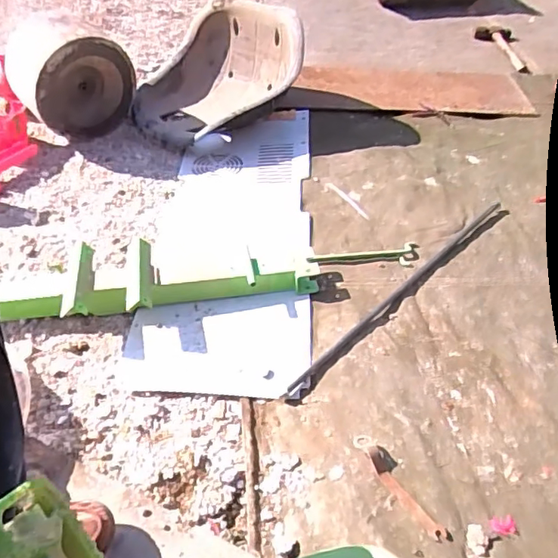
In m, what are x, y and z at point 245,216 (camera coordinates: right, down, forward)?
(-0.065, -0.120, 1.063)

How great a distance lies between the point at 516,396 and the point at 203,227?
0.619m

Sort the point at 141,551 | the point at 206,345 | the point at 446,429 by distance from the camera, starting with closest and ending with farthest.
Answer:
the point at 141,551
the point at 446,429
the point at 206,345

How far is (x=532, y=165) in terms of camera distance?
1.192 meters

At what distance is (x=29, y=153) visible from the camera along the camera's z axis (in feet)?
4.039

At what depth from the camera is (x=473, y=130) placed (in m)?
1.305

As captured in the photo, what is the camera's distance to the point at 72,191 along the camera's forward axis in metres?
1.187

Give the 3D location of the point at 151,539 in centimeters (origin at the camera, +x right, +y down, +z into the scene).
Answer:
(-15.3, 31.2, 66.0)

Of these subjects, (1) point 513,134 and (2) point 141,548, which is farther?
(1) point 513,134

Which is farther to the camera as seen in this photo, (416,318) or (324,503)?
(416,318)

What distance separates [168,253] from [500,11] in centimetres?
142.9

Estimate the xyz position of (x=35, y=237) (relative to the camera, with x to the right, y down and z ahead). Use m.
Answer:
(-0.475, -0.080, 1.073)

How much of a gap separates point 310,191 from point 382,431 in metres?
0.548

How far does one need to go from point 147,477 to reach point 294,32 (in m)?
0.959

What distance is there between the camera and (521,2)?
6.079 feet

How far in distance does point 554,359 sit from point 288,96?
87.9cm

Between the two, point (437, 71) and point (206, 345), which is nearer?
point (206, 345)

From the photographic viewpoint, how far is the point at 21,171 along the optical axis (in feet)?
4.009

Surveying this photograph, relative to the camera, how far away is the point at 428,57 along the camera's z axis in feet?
5.044

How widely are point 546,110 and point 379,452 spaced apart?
1.041 meters

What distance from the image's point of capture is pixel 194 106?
1.382 metres

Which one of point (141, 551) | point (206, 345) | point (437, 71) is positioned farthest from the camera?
point (437, 71)

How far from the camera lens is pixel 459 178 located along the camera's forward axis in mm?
1179
